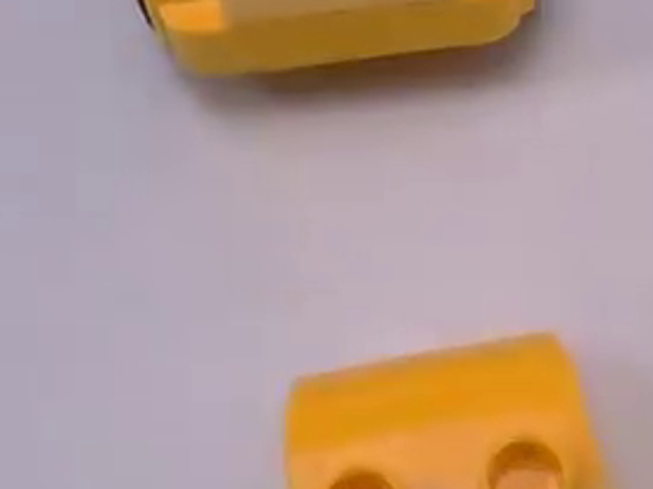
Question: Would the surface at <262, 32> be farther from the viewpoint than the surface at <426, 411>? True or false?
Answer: true

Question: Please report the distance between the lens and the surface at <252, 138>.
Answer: 0.148m

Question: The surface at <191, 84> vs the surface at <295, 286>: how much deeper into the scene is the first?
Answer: 0.023m

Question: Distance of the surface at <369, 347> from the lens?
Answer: 0.126m

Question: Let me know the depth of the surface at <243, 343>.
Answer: 0.130m

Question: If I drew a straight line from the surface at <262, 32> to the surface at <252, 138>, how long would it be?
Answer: 0.021m

